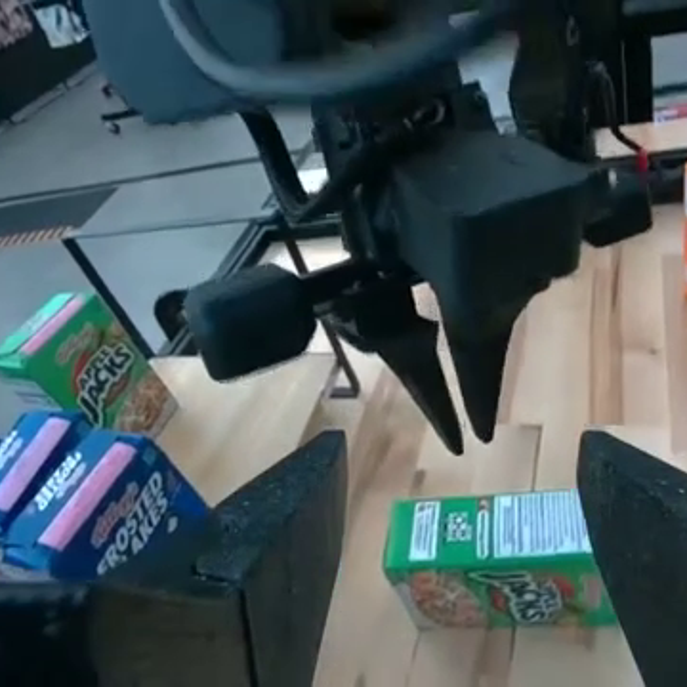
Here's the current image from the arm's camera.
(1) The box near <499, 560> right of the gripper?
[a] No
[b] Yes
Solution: b
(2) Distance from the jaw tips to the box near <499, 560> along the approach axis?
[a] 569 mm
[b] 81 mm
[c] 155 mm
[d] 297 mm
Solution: c
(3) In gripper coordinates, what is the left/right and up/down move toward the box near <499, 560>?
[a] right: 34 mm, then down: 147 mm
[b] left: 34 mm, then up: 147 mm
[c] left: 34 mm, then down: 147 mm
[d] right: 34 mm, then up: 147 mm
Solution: a
